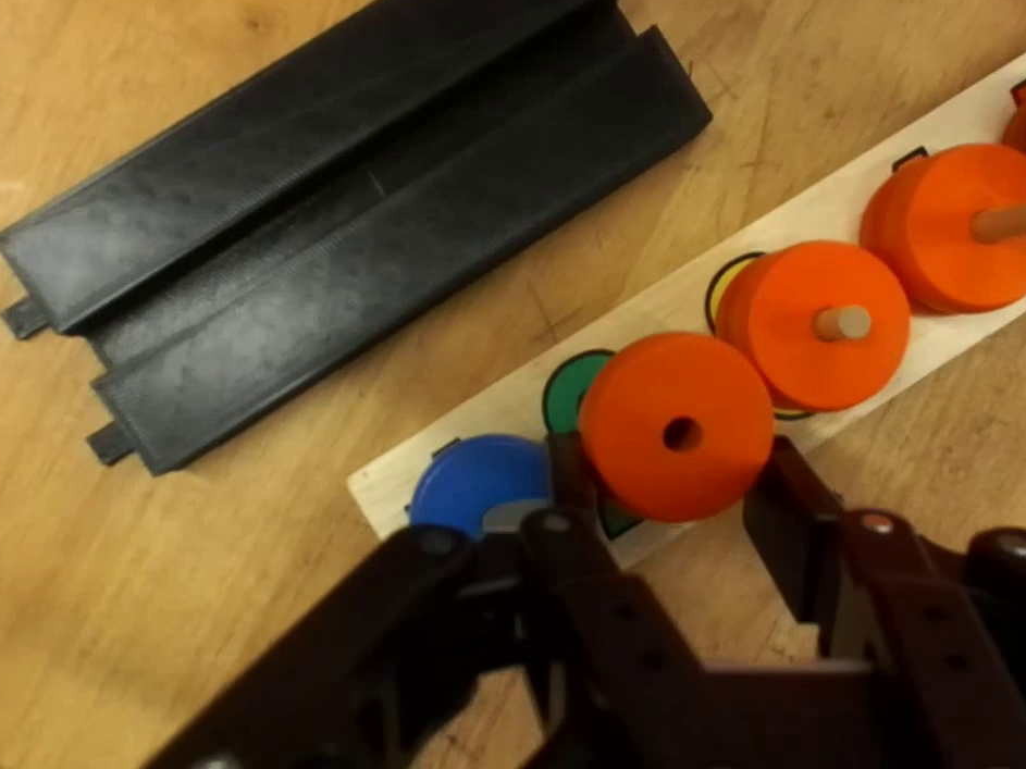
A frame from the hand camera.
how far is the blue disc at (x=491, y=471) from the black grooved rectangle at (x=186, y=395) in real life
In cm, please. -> 6.9
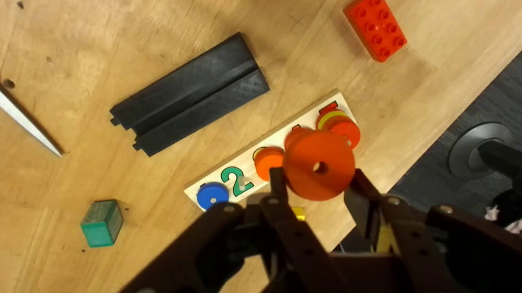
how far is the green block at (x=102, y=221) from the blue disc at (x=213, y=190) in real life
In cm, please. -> 12.2
